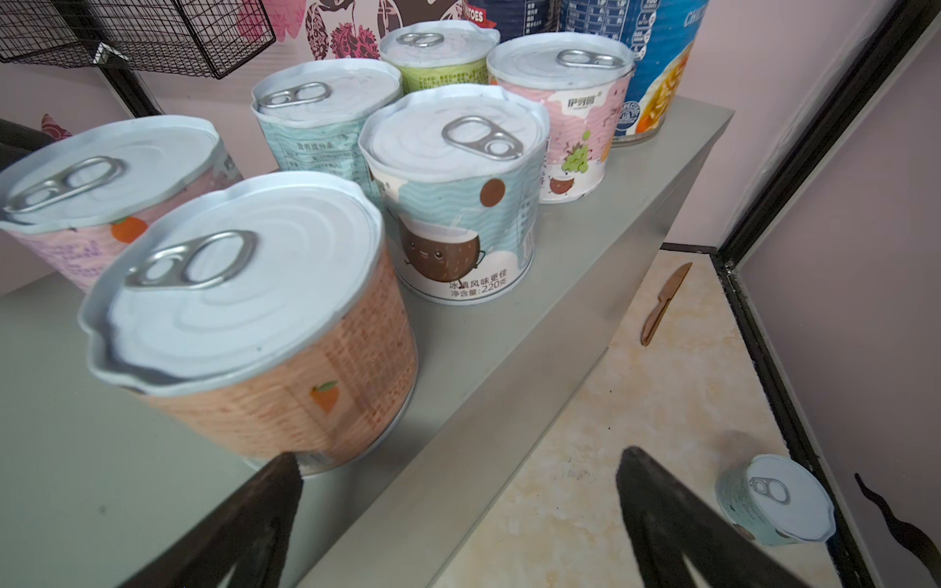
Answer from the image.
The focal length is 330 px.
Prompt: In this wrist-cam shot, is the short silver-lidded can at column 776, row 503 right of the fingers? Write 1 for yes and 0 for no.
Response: 1

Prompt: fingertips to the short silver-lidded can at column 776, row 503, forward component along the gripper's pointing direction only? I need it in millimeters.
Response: The along-axis distance from the fingertips to the short silver-lidded can at column 776, row 503 works out to 139 mm.

